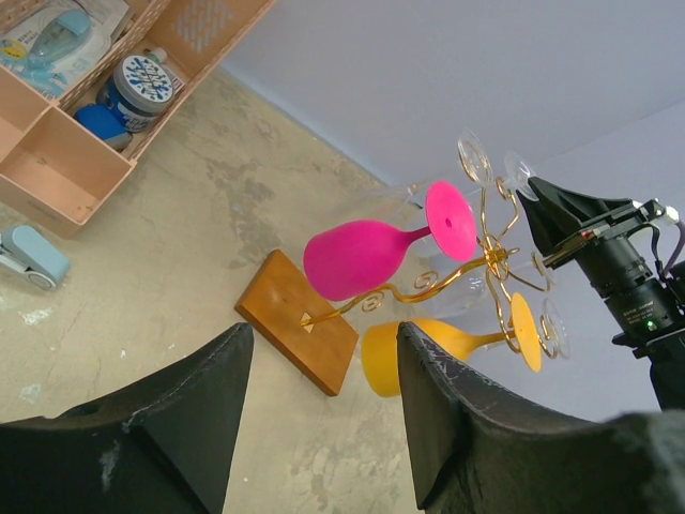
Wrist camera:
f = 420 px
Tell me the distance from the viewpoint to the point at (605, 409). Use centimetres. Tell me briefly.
The depth is 74.6cm.
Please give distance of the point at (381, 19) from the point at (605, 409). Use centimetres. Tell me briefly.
It's about 77.6cm.
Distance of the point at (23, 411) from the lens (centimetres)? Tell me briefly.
Depth: 36.1cm.
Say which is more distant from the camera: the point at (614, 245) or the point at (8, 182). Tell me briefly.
The point at (614, 245) is further away.
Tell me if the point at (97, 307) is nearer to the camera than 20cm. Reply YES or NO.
NO.
